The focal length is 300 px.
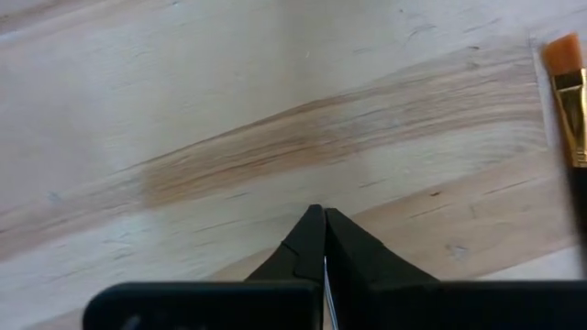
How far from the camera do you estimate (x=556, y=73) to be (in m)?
0.094

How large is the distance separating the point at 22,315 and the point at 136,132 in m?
0.082

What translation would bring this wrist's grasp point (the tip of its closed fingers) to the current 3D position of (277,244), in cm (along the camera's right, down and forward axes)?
(-1.7, 0.8, -0.5)

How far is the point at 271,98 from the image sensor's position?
0.093 m

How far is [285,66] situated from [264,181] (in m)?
0.038

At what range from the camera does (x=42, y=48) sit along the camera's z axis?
8.8 cm

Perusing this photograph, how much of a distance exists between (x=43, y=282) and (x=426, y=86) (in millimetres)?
147

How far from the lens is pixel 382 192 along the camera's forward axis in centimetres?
10.2

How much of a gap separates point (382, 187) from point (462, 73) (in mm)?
44

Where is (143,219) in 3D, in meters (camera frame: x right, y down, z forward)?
(-0.052, 0.018, 0.101)

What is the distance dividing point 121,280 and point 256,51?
92 mm

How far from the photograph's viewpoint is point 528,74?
0.095m

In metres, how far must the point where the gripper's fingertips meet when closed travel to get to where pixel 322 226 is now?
0.023

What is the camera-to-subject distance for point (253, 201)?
0.101m

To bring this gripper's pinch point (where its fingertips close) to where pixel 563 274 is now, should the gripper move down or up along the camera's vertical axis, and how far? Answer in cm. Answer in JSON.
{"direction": "down", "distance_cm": 2.1}

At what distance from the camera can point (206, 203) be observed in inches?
3.94

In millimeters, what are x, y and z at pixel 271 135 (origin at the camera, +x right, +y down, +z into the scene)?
(-8, -11, 96)

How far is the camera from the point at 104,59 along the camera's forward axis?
0.292 ft

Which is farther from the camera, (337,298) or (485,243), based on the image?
(485,243)

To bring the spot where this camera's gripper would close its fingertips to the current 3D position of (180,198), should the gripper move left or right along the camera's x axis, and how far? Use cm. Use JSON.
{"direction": "left", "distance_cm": 4.9}

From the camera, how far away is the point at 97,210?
9.9 cm

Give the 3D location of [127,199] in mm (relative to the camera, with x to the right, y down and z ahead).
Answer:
(-56, 11, 99)

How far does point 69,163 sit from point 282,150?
2.74 inches
